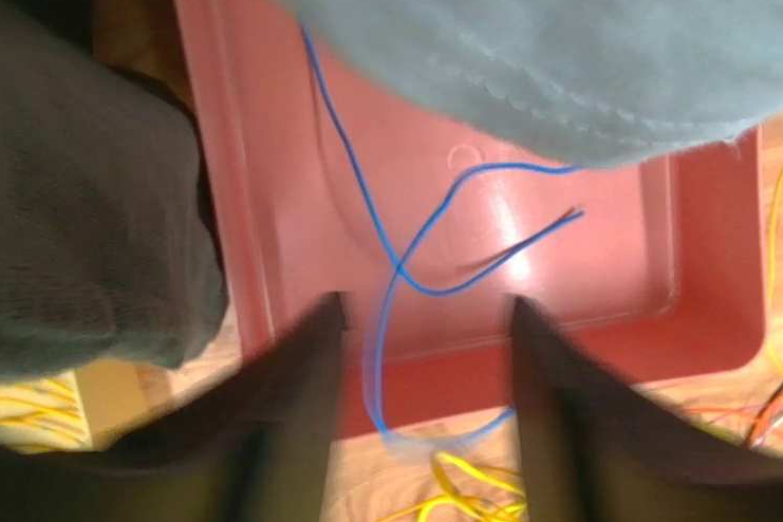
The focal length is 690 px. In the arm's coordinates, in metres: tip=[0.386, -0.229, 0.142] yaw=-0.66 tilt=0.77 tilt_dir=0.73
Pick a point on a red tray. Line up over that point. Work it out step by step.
Red tray: at (644, 276)
Spot straight below the gripper: (374, 239)
Gap right in the image ≈ 0.117 m
Gap up in the image ≈ -0.017 m
Image right, in the arm's axes = (cos(yaw), sin(yaw)) = (cos(-0.66), sin(-0.66)) = (0.790, -0.613)
Image up, in the arm's axes = (-sin(yaw), cos(yaw)) = (0.613, 0.790)
Move = gap right × image right + gap up × image up = 0.117 × (0.790, -0.613) + (-0.017) × (0.613, 0.790) = (0.082, -0.085) m
Target = tip + move = (0.386, -0.229) + (0.082, -0.085) = (0.468, -0.314) m
Length of the move = √(0.082² + (-0.085)²) = 0.118 m
Lined up before moving (within 0.02 m)? 0.118 ≥ 0.02, so no
